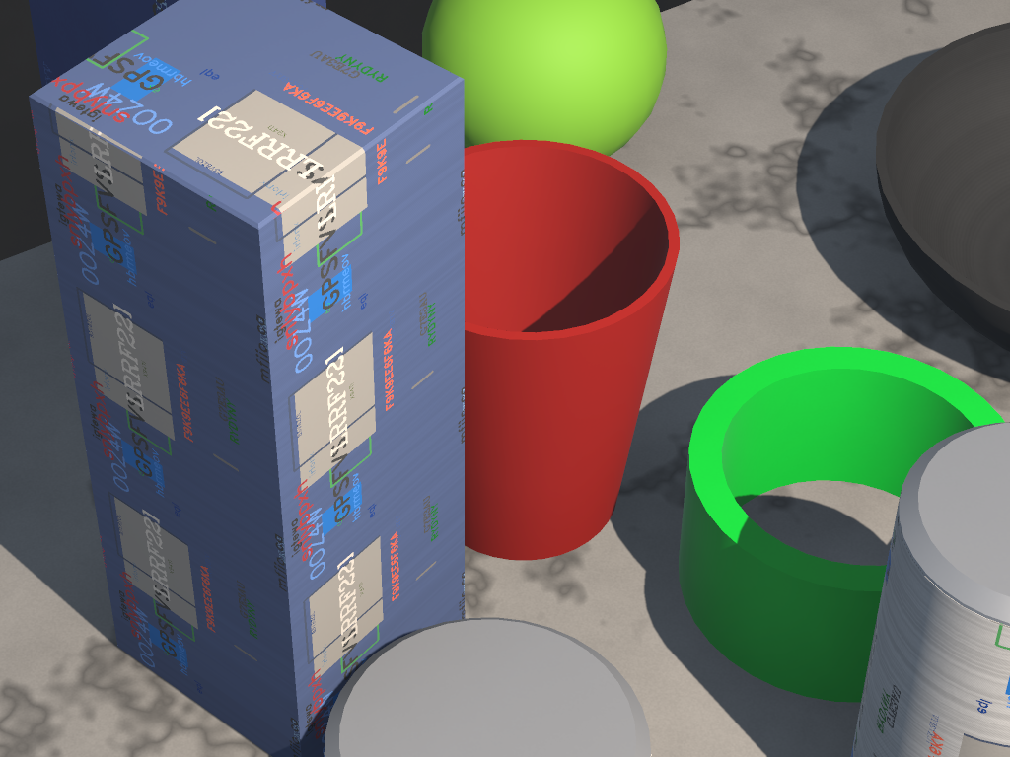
Tell me the distance from the camera to the cup seen at <557, 386>. I need it in inches. Reply in plain English. Roughly 25.4 inches.
I'm wondering how far the spot at pixel <62, 524> is from the cup seen at <557, 386>. I need it in inches. Reply in plain English. Around 6.6 inches.
Checking: how far is the box seen at <264, 346> from my camera right now? I need it in inches. Reply in plain English. About 21.2 inches.
What's the distance from my viewpoint to the spot at pixel <234, 441>? I need it in inches. Reply in plain English. Around 22.5 inches.
From the camera, how far is the spot at pixel <731, 12>? I need it in inches. Reply in plain English. It's about 35.7 inches away.
